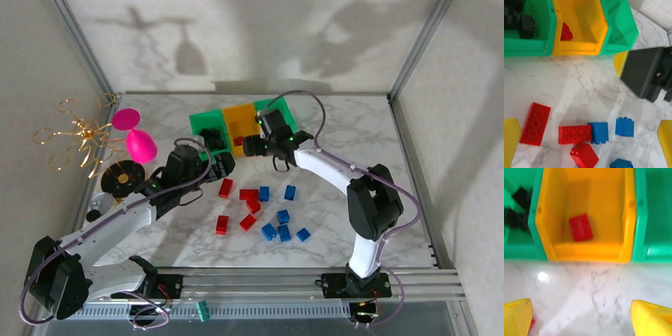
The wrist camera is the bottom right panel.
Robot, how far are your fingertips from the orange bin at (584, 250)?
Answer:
roughly 10.5 centimetres
